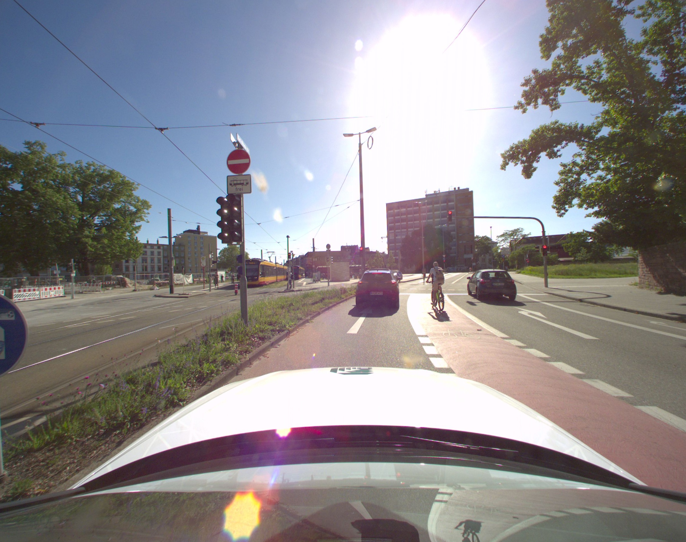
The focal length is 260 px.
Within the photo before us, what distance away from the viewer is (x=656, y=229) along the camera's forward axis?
47.1 feet

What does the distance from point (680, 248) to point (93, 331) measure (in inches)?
896

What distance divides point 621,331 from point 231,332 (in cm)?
919

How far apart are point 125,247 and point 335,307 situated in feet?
178

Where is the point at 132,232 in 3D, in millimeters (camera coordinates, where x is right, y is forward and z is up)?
(-36493, 43496, 6206)

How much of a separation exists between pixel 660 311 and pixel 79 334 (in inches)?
693

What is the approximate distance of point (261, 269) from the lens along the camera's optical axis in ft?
104

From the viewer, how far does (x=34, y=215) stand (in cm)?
3215

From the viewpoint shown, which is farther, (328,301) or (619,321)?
(328,301)

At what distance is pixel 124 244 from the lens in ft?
146

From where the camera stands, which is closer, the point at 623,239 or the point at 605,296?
the point at 605,296

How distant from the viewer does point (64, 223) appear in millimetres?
36766

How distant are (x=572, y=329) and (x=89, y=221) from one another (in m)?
62.9

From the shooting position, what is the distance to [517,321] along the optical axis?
24.0 feet

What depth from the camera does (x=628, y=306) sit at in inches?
365

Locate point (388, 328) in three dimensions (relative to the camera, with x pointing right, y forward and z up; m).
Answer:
(1.06, 6.68, -1.50)

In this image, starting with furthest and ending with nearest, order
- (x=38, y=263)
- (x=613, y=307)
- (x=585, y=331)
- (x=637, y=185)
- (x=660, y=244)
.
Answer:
(x=38, y=263), (x=660, y=244), (x=637, y=185), (x=613, y=307), (x=585, y=331)

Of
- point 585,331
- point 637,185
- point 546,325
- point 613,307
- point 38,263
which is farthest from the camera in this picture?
point 38,263

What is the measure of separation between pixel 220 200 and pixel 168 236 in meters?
20.2

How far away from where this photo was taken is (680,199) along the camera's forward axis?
11050 mm

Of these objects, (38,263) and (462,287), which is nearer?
(462,287)

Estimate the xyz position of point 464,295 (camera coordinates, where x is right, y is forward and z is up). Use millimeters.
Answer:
(6752, 14868, -1474)

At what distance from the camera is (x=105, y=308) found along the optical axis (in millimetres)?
13531
